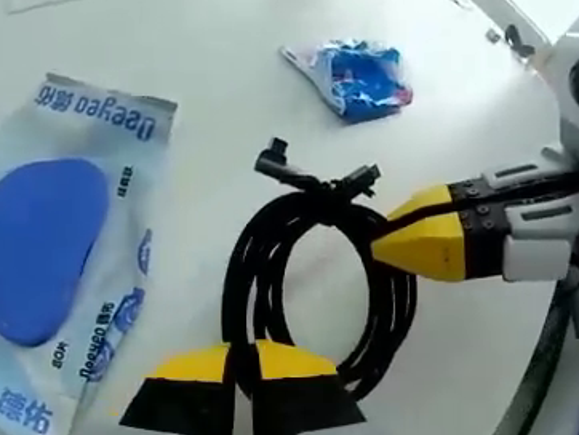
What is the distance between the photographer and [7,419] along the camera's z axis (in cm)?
9.0

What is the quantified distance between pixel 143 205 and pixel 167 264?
0.121 ft

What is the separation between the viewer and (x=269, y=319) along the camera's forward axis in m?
0.130

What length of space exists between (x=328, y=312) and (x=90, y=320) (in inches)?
5.47

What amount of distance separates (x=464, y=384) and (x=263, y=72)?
1.055 ft

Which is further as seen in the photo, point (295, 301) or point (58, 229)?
point (295, 301)

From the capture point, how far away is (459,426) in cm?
20.7

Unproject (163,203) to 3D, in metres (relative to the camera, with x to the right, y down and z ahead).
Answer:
(-0.075, -0.008, 0.191)

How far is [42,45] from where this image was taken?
199 mm

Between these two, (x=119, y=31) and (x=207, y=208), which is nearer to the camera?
(x=207, y=208)

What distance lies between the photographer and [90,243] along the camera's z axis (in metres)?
0.155

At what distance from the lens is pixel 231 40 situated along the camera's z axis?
289mm

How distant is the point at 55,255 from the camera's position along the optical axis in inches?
5.58

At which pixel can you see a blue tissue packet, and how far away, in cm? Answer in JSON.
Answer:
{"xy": [351, 79], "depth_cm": 31.9}

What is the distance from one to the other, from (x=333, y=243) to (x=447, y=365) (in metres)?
0.137

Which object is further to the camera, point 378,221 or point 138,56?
point 138,56

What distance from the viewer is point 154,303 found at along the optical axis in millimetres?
164

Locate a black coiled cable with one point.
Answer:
[245, 275]

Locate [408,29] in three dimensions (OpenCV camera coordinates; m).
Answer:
(0.229, -0.333, 0.518)
